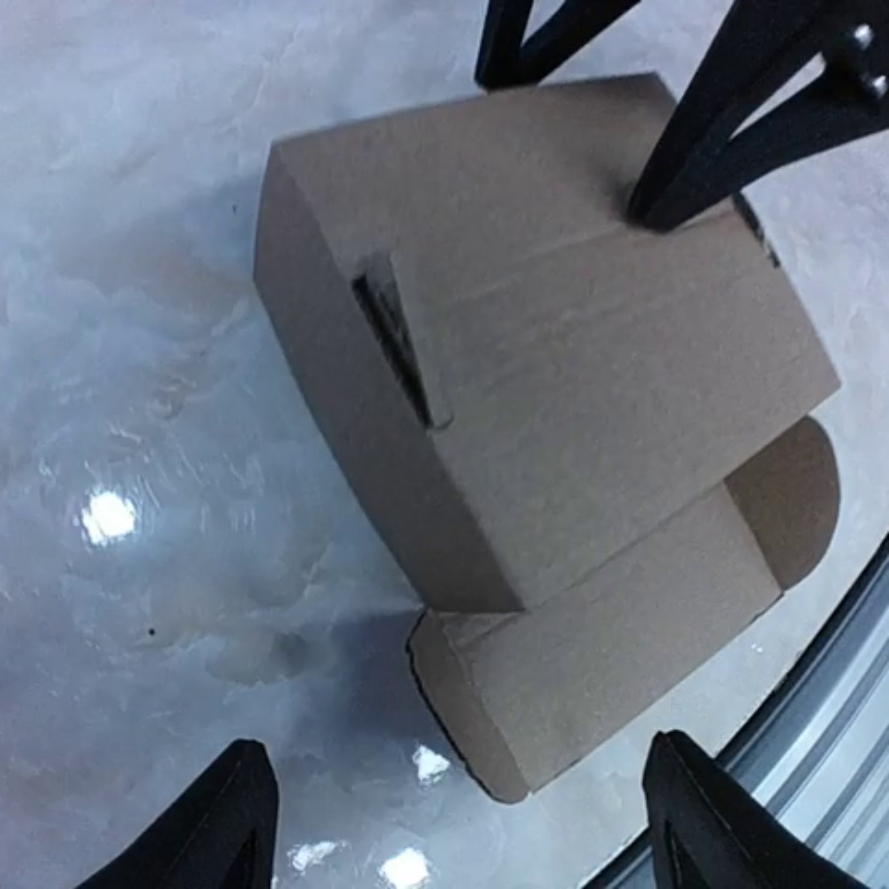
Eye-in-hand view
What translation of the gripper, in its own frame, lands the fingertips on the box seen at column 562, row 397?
Right by 2.0 centimeters; up by 4.3 centimeters; forward by 4.8 centimeters.
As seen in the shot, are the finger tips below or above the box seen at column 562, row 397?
Below.
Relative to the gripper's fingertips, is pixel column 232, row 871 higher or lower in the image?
Lower.
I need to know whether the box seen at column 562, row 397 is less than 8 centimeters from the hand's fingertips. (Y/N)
Y.
